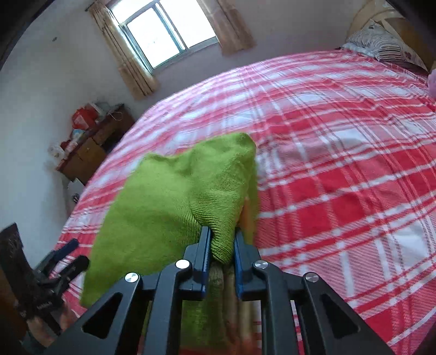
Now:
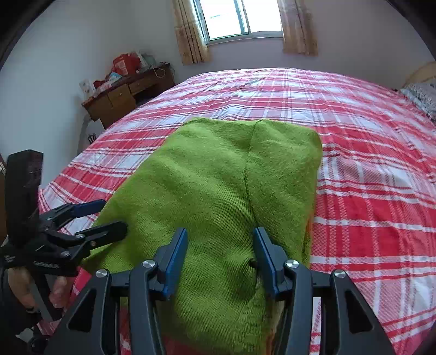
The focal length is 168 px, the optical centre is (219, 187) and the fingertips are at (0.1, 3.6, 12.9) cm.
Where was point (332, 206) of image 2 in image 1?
[277, 197]
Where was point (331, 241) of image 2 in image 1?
[281, 230]
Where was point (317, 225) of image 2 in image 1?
[263, 220]
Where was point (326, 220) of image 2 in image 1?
[273, 212]
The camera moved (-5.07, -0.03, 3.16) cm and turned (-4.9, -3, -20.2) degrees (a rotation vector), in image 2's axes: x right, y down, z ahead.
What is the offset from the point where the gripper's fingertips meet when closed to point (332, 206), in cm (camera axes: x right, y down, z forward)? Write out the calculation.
Same point in image 1: (277, 197)
Lens distortion: too large to triangulate
Depth ≈ 14.9 cm
Right of the camera ≈ 12.1 cm
Down from the camera ≈ 2.0 cm
Offset = (right, down, depth) - fingertips = (12.1, 2.0, 14.9) - (0.1, 3.6, 12.9) = (12.0, -1.6, 2.0) cm
Would the fingertips close on that exact spot? no
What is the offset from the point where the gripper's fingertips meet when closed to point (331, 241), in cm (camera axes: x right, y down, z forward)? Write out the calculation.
Same point in image 1: (281, 230)
Lens distortion: too large to triangulate
Depth ≈ 12.4 cm
Right of the camera ≈ 10.4 cm
Down from the camera ≈ 5.0 cm
Offset = (right, down, depth) - fingertips = (10.4, 5.0, 12.4) - (0.1, 3.6, 12.9) = (10.3, 1.4, -0.5) cm
Would the fingertips close on that exact spot? no
